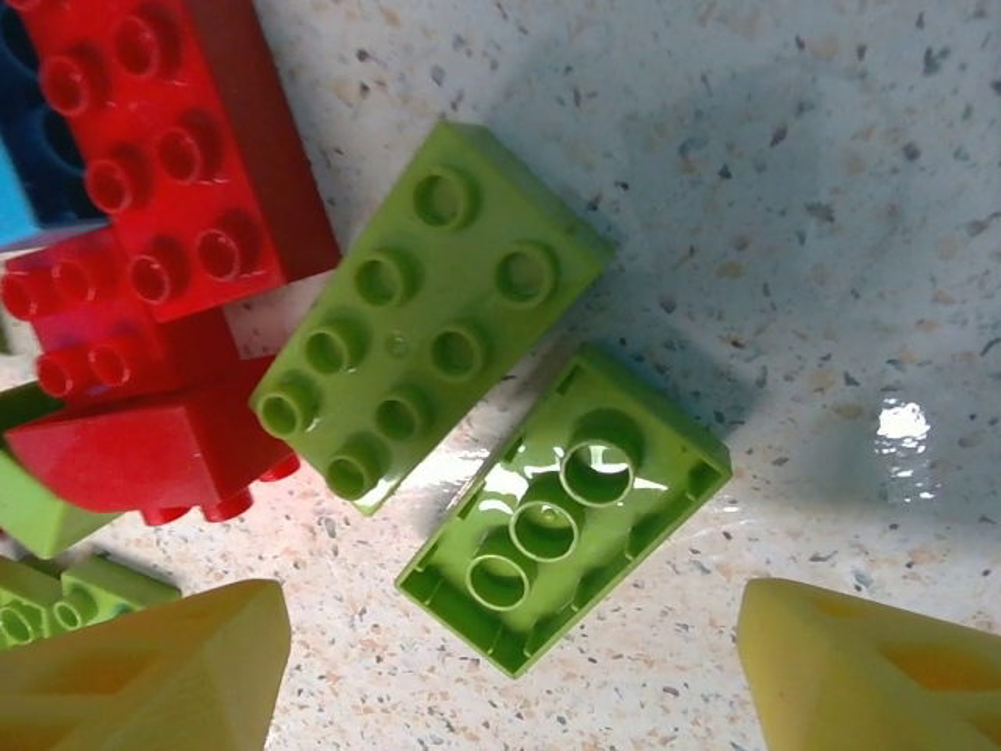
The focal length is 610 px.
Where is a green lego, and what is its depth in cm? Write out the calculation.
Position in the image: (606, 468)
Endpoints: (494, 461), (629, 572)
Size in pixels = √((629 - 494)² + (572 - 461)²) = 175 px
True size ≈ 3.1 cm
Depth = focal length × true size / size in pixels = 610 × 3.1 / 175 = 10.8 cm
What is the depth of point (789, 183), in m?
0.093
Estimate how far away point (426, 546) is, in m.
0.118
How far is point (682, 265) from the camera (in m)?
0.101
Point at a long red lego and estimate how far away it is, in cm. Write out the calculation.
Position in the image: (165, 86)
Endpoints: (87, 163), (282, 95)
Size in pixels = √((282 - 87)² + (163 - 95)²) = 207 px
True size ≈ 3.4 cm
Depth = focal length × true size / size in pixels = 610 × 3.4 / 207 = 10.0 cm
